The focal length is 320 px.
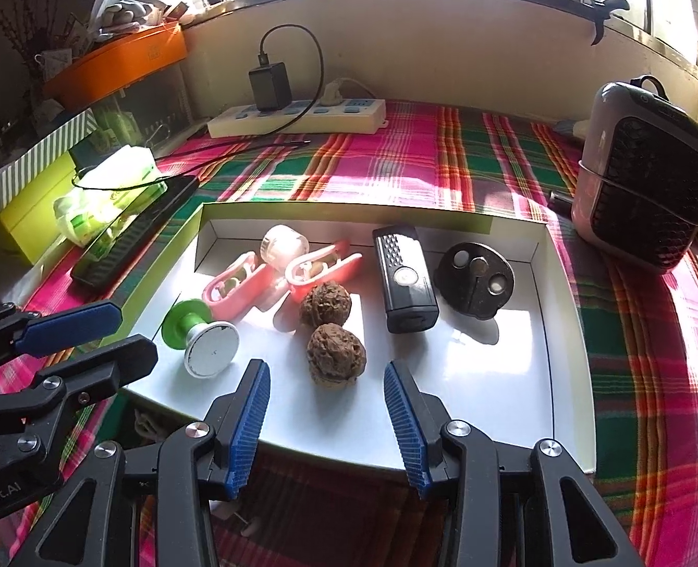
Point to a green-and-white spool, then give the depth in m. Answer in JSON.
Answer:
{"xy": [201, 336], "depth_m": 0.140}

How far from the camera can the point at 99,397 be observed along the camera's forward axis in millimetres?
85

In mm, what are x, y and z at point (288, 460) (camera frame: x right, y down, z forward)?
(-27, 82, 131)

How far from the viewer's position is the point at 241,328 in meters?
0.182

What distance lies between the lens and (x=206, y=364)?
0.150m

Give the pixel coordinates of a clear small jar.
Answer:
(283, 245)

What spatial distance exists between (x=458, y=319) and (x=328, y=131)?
0.298 metres

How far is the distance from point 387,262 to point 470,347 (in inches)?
2.60

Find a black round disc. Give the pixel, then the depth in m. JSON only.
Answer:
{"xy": [477, 279], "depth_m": 0.169}

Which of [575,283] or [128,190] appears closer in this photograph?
[575,283]

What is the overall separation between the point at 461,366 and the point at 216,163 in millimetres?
345

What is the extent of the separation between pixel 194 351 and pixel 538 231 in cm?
20.8

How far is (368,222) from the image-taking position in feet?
0.662

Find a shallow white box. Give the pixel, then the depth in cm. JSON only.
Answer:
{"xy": [525, 375], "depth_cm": 14.6}

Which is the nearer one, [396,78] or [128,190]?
[128,190]

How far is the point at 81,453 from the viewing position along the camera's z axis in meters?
0.126

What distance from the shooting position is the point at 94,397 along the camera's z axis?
8.3 cm

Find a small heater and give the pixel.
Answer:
[645, 177]

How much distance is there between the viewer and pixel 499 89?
0.381m

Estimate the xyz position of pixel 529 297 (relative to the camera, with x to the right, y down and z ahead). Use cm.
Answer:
(11.3, 0.8, 17.8)

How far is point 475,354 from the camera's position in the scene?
0.519ft

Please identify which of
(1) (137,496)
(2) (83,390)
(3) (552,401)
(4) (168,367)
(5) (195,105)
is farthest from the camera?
(5) (195,105)
